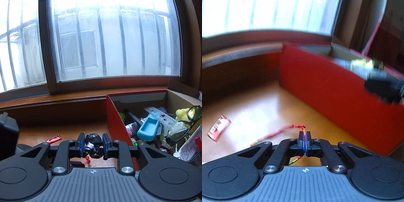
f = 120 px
Let me know the depth of the ruler at (165, 119).
24.5 centimeters.
Compute the depth of the blue silicone case at (148, 129) in camera coordinates.
22.7 centimeters.
Length of the straight line joining the ruler at (165, 119) and the blue silicone case at (148, 129)?
5.9 centimeters.
Camera distance of point (116, 13)?
51.3 centimeters.
